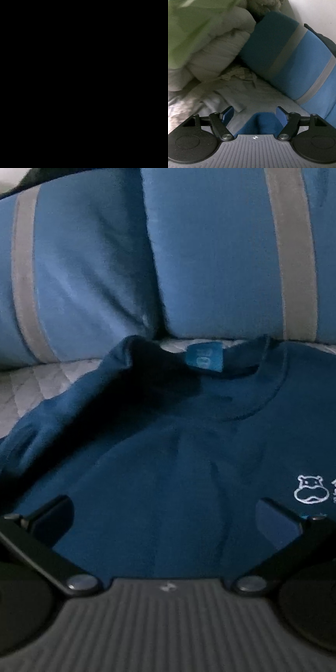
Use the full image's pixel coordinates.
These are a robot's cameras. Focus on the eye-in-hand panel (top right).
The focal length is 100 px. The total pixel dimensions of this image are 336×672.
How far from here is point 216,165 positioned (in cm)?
3.4

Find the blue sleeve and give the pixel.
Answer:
(262, 122)

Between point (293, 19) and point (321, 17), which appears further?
point (321, 17)

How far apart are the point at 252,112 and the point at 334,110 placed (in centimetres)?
43.3

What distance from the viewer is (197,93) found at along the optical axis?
0.858 feet

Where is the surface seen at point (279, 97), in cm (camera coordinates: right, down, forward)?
(12.5, 6.3, 43.4)

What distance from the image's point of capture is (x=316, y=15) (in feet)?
1.469

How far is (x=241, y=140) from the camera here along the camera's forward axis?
0.057 m

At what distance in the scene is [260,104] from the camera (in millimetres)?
365

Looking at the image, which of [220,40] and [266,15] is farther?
[266,15]

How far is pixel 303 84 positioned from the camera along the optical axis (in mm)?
364

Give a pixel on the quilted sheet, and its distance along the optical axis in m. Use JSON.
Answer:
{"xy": [262, 95], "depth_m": 0.402}

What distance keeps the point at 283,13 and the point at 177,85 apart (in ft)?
2.597

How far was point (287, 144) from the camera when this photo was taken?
0.168ft

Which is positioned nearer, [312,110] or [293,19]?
[293,19]

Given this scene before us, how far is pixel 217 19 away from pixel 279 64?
0.285 metres

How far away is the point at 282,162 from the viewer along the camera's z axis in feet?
0.121

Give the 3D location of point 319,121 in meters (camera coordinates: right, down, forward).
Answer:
(0.067, 0.037, 0.074)

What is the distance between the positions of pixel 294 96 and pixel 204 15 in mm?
426
